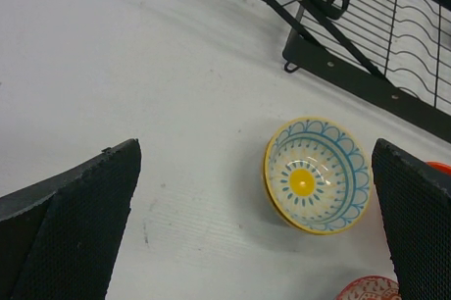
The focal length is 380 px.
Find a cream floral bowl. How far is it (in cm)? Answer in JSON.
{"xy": [318, 173], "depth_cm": 43.9}
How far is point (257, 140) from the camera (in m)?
0.456
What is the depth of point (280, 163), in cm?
42.5
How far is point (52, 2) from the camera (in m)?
0.438
